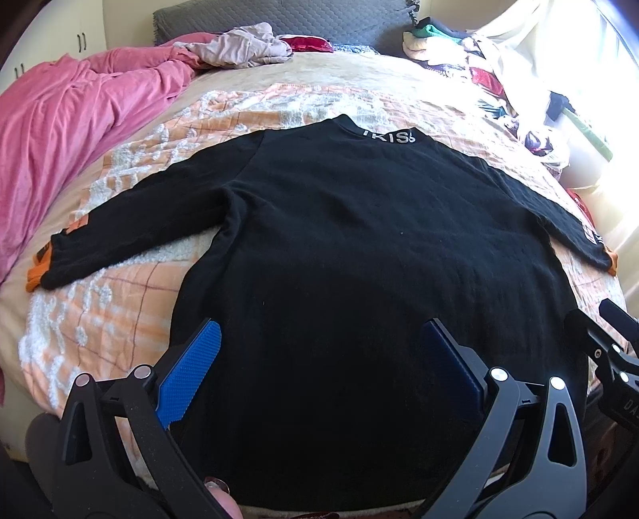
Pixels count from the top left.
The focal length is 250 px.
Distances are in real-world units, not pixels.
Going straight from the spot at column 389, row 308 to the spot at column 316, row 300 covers five centimetres.
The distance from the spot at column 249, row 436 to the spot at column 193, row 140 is forty centimetres.
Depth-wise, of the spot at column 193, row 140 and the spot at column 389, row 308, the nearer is the spot at column 389, row 308.
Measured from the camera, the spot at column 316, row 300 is seventeen centimetres away.
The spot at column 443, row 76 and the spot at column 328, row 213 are one hundred sixty-two centimetres apart.
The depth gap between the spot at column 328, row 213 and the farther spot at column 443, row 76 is eighty-nine centimetres.
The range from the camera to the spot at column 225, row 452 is twelve centimetres.
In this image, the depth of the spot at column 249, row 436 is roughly twelve centimetres.
